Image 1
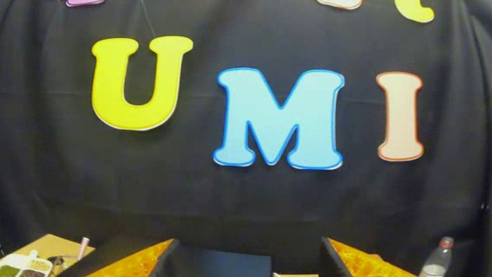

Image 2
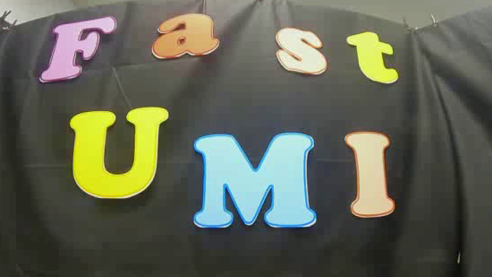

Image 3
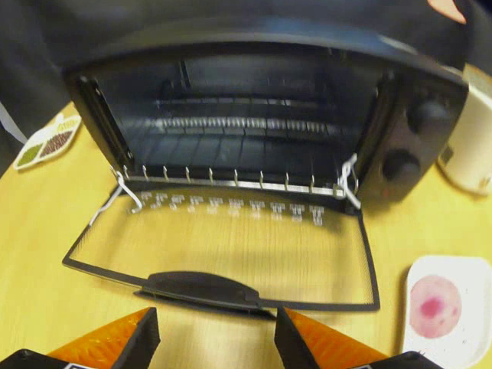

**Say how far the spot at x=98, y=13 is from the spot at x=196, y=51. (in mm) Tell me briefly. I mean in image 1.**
Around 365mm, point to point.

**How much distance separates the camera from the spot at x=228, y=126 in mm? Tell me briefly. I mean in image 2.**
Around 849mm.

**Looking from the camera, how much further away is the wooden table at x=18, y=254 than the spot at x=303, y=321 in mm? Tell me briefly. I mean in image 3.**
Something like 111mm.

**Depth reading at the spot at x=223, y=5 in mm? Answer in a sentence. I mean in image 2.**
It's 973mm away.

